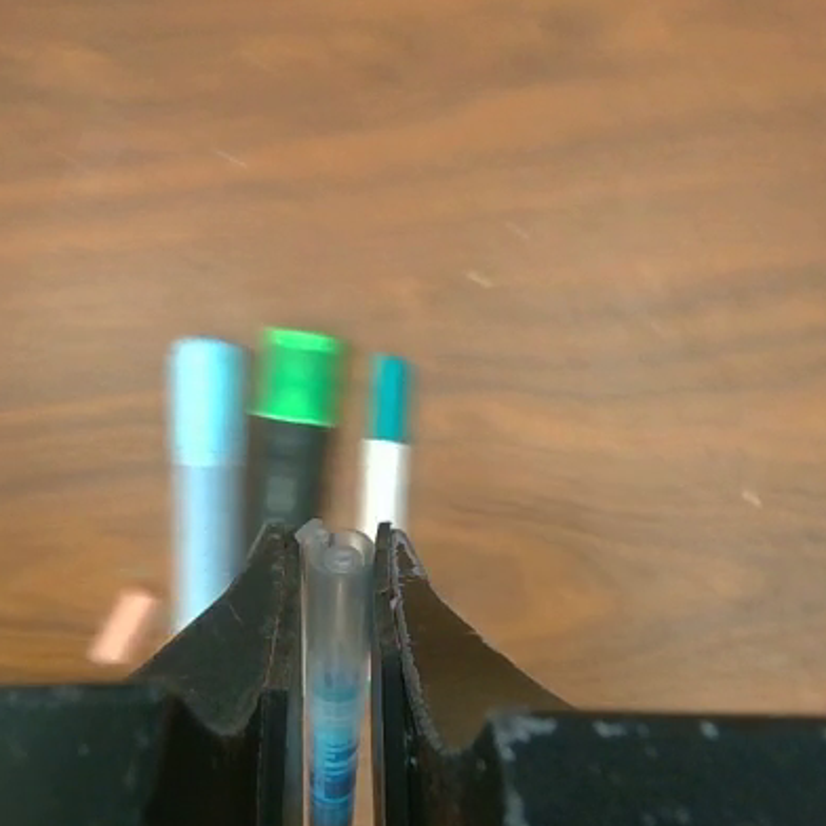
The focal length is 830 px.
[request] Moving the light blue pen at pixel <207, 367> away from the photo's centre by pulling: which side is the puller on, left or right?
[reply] left
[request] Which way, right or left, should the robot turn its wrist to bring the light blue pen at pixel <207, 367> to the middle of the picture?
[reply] left
